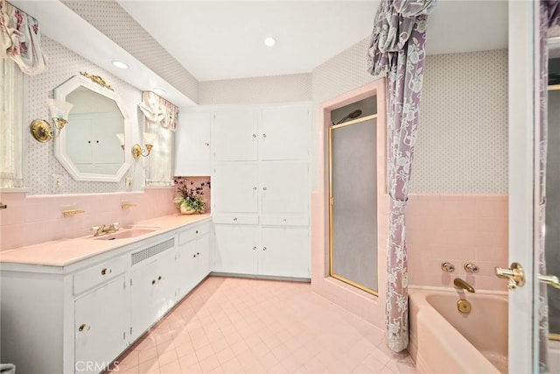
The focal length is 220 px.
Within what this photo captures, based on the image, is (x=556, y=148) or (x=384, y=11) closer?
(x=556, y=148)

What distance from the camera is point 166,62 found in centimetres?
228

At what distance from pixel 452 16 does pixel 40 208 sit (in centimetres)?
309

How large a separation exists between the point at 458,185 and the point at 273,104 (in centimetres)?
212

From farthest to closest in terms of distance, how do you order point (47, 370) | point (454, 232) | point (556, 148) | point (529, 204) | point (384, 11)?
1. point (454, 232)
2. point (384, 11)
3. point (47, 370)
4. point (556, 148)
5. point (529, 204)

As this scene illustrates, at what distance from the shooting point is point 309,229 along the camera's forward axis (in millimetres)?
2732

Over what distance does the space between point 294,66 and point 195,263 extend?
2.60 m

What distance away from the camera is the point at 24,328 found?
118 centimetres

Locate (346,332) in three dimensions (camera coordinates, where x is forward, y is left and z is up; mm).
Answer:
(1836, -560, -1230)

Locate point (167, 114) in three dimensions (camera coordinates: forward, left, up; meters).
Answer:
(2.75, 1.43, 0.92)

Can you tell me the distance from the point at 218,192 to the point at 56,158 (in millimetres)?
1572

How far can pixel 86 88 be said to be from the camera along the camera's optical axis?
1854mm

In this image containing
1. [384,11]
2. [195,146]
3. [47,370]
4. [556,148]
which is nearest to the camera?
[556,148]

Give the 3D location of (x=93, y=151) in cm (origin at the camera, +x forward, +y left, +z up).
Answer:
(193, 166, 32)

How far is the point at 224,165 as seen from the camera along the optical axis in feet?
9.56

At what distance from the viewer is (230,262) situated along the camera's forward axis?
9.51 feet

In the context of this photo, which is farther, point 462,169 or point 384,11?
point 462,169

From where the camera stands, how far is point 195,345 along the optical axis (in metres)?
1.69

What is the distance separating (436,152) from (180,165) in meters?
2.95

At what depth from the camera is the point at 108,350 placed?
1411 millimetres

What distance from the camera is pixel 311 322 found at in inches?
77.7

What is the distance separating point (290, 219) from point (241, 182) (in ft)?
2.61

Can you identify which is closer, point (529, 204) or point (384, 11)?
point (529, 204)
